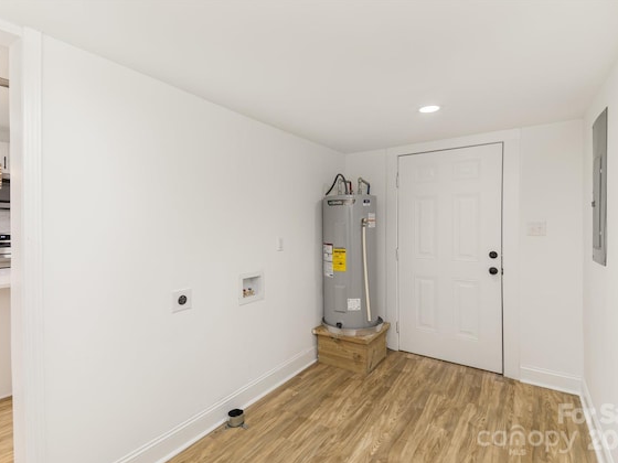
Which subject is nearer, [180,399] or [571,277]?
[180,399]

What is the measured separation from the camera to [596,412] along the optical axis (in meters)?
1.98

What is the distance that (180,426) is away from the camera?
203 cm

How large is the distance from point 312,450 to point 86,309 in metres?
1.50

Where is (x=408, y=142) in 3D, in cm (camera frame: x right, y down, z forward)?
(100, -89, 325)

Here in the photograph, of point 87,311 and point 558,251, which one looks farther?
point 558,251

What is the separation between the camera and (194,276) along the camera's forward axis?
212 cm

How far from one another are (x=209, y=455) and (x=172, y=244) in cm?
128

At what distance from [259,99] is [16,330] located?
1769 mm

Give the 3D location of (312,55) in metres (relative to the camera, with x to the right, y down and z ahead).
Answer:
(0.02, -0.86, 1.60)

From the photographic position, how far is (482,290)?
2958 mm

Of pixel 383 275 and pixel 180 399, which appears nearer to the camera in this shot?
pixel 180 399

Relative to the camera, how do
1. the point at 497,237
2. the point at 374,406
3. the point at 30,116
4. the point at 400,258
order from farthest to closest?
the point at 400,258 > the point at 497,237 > the point at 374,406 > the point at 30,116

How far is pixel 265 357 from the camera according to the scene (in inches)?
106

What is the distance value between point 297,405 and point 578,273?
95.9 inches

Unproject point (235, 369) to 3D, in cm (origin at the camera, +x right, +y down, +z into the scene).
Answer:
(-54, 102, 242)

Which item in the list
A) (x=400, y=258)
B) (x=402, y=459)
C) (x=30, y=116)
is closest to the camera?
(x=30, y=116)

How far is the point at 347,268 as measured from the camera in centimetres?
310

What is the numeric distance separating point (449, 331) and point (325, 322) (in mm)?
1223

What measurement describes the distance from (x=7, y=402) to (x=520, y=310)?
421 centimetres

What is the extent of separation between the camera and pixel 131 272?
1.80m

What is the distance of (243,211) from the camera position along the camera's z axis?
8.17 feet

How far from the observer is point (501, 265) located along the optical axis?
2872mm
